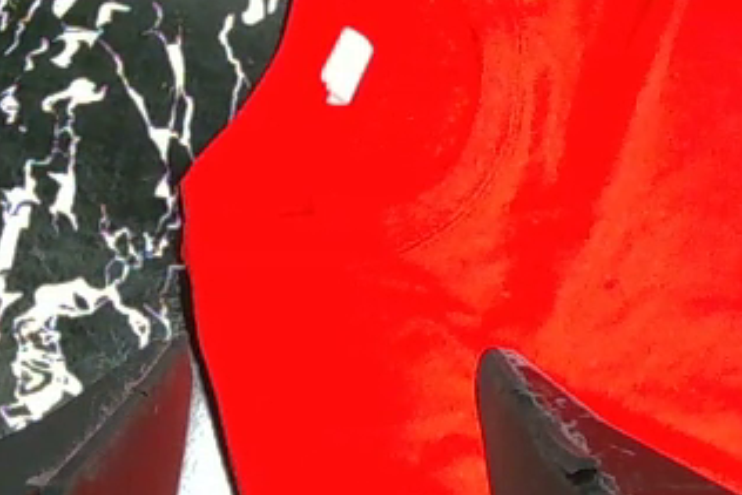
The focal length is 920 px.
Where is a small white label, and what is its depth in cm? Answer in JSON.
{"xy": [343, 71], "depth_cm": 37.6}
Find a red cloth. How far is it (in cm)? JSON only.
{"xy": [712, 130], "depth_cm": 43.6}
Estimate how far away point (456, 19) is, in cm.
39.7
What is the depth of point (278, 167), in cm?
36.3
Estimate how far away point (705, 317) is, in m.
0.426
